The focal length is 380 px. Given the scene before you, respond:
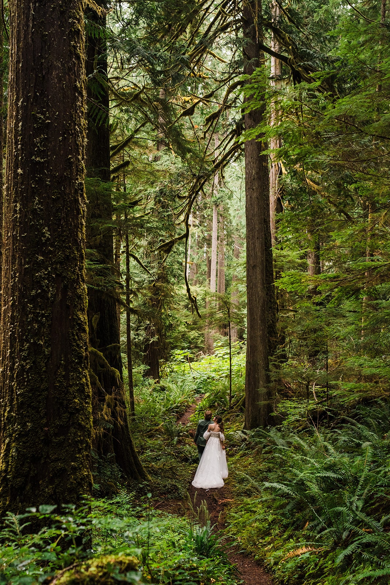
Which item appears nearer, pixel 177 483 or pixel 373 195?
pixel 373 195

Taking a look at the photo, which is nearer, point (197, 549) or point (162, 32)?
point (197, 549)

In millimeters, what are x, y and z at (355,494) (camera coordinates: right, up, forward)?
(1968, -2477, 4605)

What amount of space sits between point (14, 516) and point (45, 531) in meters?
0.50

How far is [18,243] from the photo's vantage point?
121 inches

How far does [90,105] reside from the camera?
671 cm

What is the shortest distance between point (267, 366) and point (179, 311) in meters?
5.44

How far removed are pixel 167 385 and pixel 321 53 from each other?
11757mm

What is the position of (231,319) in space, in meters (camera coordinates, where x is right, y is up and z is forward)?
(1.21, -0.89, 12.28)

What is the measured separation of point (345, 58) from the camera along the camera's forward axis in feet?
20.1

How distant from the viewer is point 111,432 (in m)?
6.58

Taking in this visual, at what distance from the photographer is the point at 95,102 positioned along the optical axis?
5.27 meters

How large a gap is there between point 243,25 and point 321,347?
8415 mm

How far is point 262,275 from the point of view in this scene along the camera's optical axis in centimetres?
997

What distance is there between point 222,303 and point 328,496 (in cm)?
781

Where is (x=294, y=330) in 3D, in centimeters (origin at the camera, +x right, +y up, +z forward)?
(253, -98, 959)

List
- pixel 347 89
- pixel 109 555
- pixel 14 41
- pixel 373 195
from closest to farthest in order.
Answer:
1. pixel 109 555
2. pixel 14 41
3. pixel 373 195
4. pixel 347 89

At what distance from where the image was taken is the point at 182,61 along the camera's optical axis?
7.53m

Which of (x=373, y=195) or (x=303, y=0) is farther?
(x=303, y=0)

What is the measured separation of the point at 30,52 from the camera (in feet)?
10.3

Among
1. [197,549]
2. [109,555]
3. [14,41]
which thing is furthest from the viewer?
[197,549]

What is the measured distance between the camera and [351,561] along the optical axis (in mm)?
3938

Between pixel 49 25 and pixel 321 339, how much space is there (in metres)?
7.22
